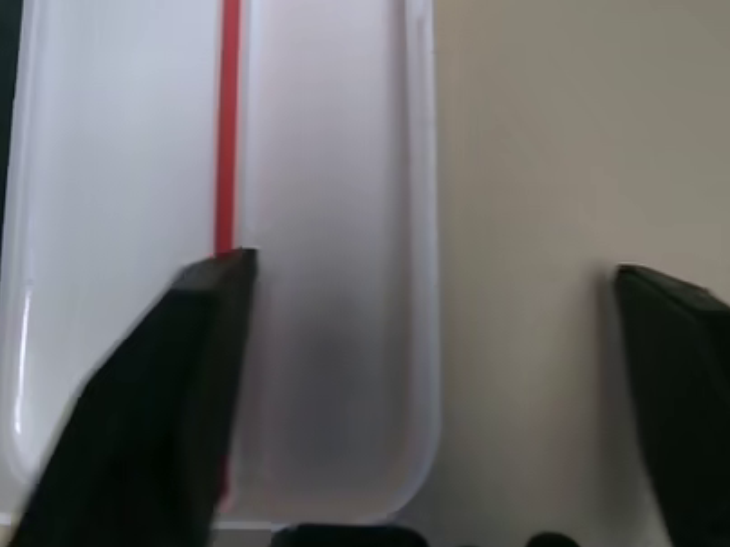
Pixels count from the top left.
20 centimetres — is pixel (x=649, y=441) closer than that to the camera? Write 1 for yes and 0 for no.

1

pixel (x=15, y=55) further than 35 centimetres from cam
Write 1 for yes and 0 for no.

0

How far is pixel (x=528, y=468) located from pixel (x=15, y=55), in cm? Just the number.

13.1

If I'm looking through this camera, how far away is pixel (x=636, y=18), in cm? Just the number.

14.0

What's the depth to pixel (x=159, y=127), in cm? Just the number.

14.6

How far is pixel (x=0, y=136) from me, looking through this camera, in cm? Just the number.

14.3

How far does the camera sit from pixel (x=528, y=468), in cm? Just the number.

12.9

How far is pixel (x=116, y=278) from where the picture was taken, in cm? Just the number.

14.2

